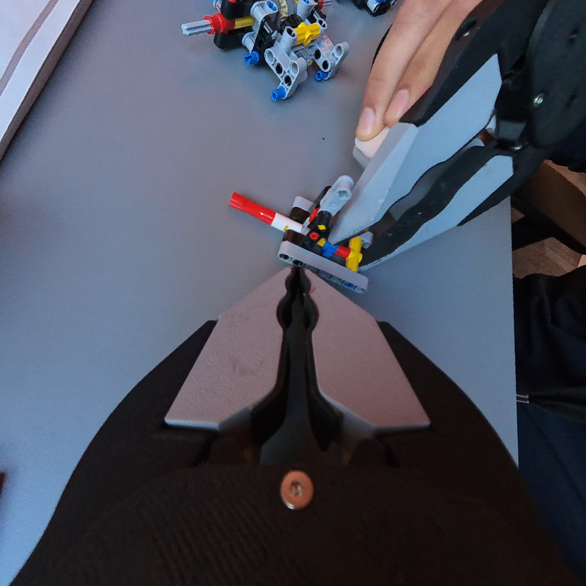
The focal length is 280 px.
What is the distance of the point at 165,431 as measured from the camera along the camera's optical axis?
64mm

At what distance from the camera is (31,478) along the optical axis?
0.317ft

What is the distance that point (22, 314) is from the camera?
0.10 meters

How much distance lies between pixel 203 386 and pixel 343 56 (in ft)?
0.73

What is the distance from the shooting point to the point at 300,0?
0.17 m

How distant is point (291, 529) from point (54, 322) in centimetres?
11.4

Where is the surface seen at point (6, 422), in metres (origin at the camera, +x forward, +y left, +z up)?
(0.097, 0.097, -0.044)

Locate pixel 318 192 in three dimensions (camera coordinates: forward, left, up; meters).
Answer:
(0.176, -0.016, 0.064)

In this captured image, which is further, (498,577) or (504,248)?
(504,248)

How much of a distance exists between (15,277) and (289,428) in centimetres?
12.8

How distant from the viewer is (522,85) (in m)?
0.13

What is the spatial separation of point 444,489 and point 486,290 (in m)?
0.23

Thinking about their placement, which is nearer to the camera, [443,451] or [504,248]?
[443,451]

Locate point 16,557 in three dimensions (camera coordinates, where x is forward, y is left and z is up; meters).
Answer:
(0.091, 0.089, -0.085)

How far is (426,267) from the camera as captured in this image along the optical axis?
0.20 meters

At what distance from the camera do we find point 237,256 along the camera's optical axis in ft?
0.47

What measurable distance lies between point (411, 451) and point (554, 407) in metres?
0.27

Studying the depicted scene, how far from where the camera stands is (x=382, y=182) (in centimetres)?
13.2

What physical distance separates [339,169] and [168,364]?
16.4 centimetres

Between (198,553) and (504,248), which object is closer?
(198,553)

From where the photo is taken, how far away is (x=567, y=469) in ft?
0.77
